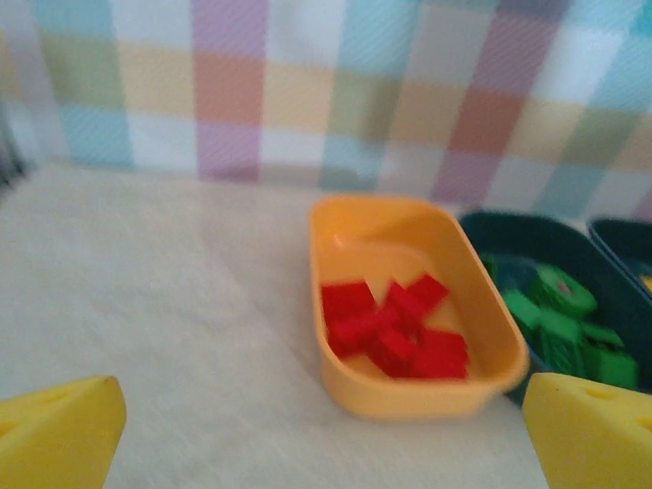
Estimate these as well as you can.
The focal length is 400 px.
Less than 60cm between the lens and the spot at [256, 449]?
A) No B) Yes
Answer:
B
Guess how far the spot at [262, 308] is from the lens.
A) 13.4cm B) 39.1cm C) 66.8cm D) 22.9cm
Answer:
B
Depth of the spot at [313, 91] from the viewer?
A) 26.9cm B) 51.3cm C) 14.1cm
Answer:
B
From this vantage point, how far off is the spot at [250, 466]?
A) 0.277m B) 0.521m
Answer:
A
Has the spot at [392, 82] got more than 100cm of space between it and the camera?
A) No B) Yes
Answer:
A
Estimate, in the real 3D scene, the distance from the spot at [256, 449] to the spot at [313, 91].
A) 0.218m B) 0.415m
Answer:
B
